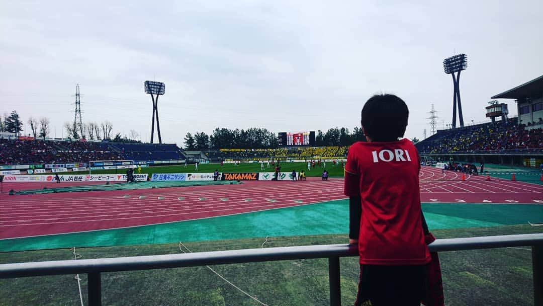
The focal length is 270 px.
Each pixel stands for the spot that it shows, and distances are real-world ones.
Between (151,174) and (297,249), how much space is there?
38536 mm

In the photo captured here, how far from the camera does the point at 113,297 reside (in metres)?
3.52

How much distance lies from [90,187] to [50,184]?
10785mm

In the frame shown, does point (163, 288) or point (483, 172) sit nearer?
point (163, 288)

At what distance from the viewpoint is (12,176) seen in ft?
123

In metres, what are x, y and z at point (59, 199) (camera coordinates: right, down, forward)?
(-16.43, 3.56, 21.23)

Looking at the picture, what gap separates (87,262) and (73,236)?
12.2 meters

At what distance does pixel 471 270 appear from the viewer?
161 inches

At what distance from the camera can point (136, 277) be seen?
4.14m

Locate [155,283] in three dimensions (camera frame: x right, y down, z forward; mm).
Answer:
(-1649, 1849, 3906)

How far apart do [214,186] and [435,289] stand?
26969 millimetres

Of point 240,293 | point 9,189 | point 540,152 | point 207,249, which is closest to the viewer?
point 240,293

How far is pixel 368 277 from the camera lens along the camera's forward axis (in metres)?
1.62

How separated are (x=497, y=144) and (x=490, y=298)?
188ft

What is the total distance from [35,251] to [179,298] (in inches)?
214

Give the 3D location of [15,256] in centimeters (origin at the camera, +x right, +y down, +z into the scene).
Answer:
(-566, 230, 607)

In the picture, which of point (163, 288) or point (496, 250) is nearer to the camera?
point (163, 288)

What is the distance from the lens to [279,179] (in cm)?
3216

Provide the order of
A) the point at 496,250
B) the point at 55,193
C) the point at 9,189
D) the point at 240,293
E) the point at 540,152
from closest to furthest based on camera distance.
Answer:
the point at 240,293, the point at 496,250, the point at 55,193, the point at 9,189, the point at 540,152

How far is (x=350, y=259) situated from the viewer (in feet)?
15.3

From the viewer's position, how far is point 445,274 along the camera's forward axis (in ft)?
13.1

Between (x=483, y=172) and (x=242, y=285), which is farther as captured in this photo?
(x=483, y=172)

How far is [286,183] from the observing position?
28.6m
